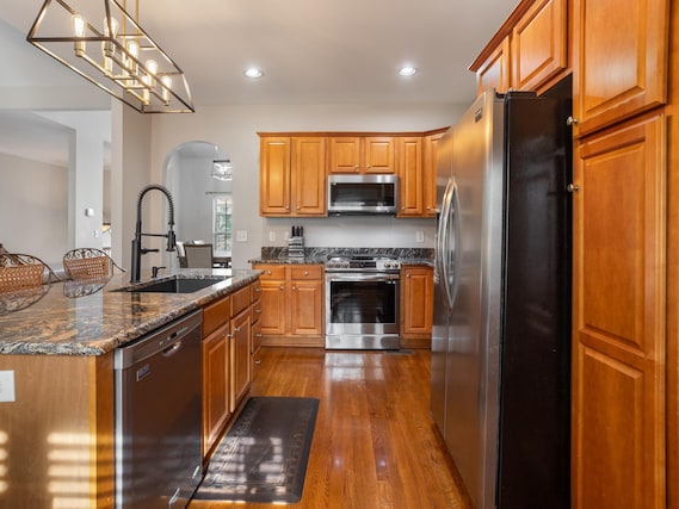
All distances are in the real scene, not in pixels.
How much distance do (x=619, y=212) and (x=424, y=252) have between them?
136 inches

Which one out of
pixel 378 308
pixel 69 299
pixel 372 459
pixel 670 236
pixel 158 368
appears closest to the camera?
pixel 670 236

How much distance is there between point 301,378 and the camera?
10.8 ft

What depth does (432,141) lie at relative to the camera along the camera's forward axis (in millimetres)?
4243

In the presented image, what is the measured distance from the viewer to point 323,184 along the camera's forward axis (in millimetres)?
4323

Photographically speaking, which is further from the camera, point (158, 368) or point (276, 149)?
point (276, 149)

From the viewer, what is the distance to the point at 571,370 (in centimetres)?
152

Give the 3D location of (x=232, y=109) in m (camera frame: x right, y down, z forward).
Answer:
(-1.28, -1.73, 4.67)

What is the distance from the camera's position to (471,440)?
1.67 meters

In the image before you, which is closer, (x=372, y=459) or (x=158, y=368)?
(x=158, y=368)

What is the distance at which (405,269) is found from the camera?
404cm

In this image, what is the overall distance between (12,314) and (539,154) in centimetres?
201

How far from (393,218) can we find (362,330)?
1.41 meters

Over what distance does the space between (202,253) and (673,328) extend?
5.49m

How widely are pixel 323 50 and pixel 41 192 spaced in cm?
893

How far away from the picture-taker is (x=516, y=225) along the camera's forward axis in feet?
5.04

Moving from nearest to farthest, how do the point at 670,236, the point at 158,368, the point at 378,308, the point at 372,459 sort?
the point at 670,236 → the point at 158,368 → the point at 372,459 → the point at 378,308

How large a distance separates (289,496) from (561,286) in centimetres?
148

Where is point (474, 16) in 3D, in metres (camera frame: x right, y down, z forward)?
(0.94, -1.66, 2.73)

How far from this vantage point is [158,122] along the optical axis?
4.72 meters

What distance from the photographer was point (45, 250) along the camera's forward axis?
29.8 feet

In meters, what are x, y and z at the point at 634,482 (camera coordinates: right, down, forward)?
(0.83, 0.64, 1.11)

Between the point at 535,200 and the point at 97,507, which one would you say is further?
the point at 535,200
